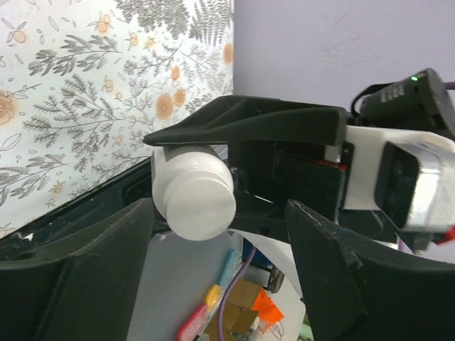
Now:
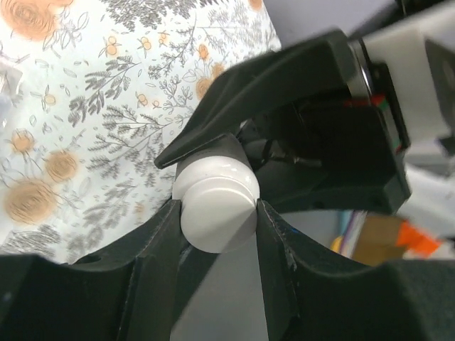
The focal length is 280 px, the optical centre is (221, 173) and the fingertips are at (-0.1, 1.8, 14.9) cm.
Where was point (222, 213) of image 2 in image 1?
[210, 201]
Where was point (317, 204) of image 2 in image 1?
[263, 230]
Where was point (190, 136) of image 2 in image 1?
[191, 130]
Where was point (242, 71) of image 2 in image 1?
[248, 102]
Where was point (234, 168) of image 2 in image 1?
[223, 170]
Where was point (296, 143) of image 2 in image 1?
[253, 178]
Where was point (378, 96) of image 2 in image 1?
[343, 165]
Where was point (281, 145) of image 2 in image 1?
[239, 175]
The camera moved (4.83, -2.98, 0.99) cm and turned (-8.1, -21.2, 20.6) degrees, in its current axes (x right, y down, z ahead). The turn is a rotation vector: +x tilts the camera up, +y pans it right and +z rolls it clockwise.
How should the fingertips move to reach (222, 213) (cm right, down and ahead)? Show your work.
Match in image 1: (210, 201)
Lens distortion: small
With the camera's turn undone = (210, 201) rotated by (8.1, 21.2, -20.6) degrees = (319, 145)
Parallax in x = 319 - 222 = 97 px
Pixels from centre = 319 - 221 = 98 px
Depth = (focal length * move right - pixels from centre * move ahead) / parallax = (280 * 4.83 - 98 * 0.99) / 97 = (1352.4 - 97.02) / 97 = 1255.38 / 97 = 12.9 cm
Right of the camera = (x - centre x) * depth / focal length = (222 - 221) * 12.9 / 280 = 0.0 cm
Down from the camera = (y - centre y) * depth / focal length = (213 - 173) * 12.9 / 280 = 1.8 cm
Offset = (right, down, depth) - fingertips = (0.0, 1.8, 12.9) - (-0.1, 1.8, 14.9) = (0.1, 0.0, -2.0) cm
Is that point where the fingertips would close? maybe
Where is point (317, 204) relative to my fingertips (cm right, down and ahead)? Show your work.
Match in image 1: (263, 230)
Lens distortion: small
With the camera's turn undone = (263, 230) rotated by (8.1, 21.2, -20.6) degrees = (390, 154)
Parallax in x = 390 - 317 = 73 px
Pixels from centre = 390 - 221 = 169 px
Depth = (focal length * move right - pixels from centre * move ahead) / parallax = (280 * 4.83 - 169 * 0.99) / 73 = (1352.4 - 167.31) / 73 = 1185.09 / 73 = 16.2 cm
Right of the camera = (x - centre x) * depth / focal length = (317 - 221) * 16.2 / 280 = 5.6 cm
Down from the camera = (y - centre y) * depth / focal length = (204 - 173) * 16.2 / 280 = 1.8 cm
Offset = (right, down, depth) - fingertips = (5.6, 1.8, 16.2) - (-0.1, 1.8, 14.9) = (5.7, 0.0, 1.3) cm
Is that point where the fingertips would close? no
